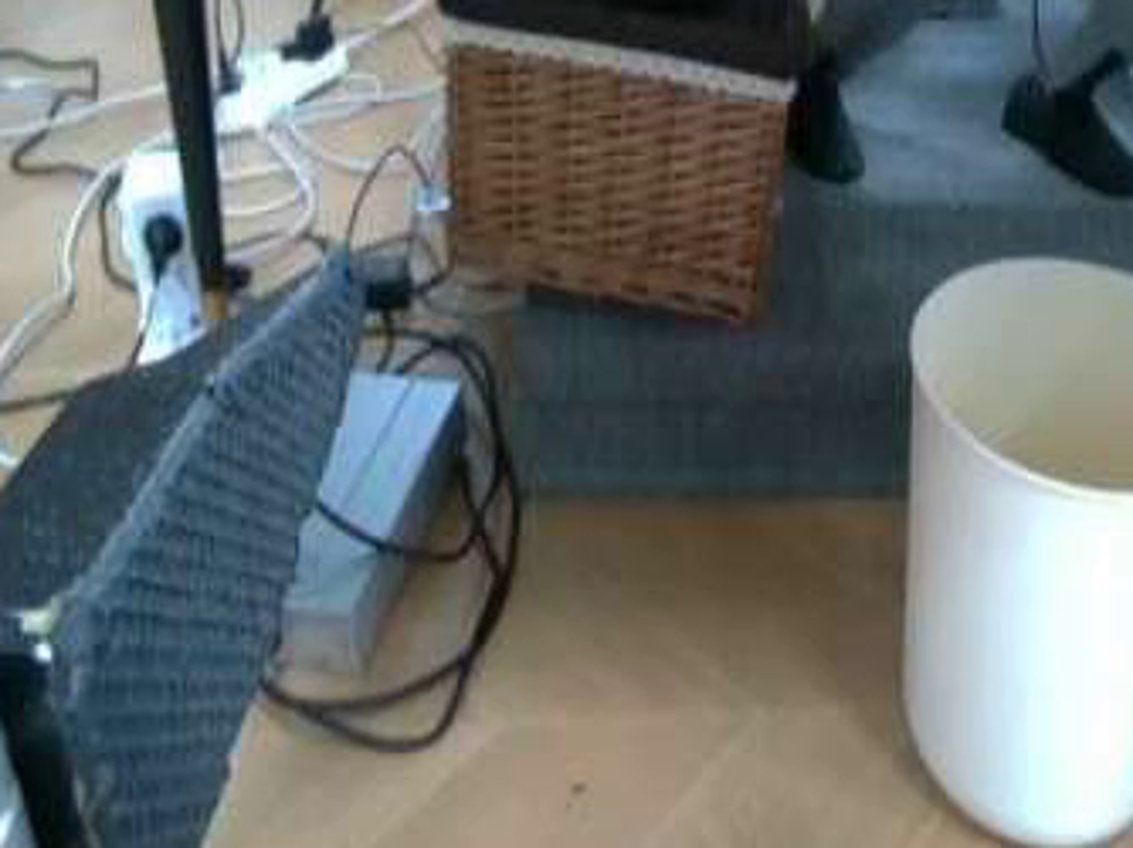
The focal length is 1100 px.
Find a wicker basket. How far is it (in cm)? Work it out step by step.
Position in the image: (612, 171)
Opposite edges: (453, 147), (774, 200)
Size in pixels = sqrt((774 - 453)**2 + (200 - 147)**2) = 325 px
Real size ~ 28.9 cm
Distance from the camera = focal length * real size / size in pixels = 1100 * 28.9 / 325 = 97.8 cm
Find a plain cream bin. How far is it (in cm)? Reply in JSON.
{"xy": [1087, 415], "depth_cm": 83.7}
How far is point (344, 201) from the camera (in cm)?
146.6
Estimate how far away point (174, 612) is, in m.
0.084
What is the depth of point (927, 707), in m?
0.778
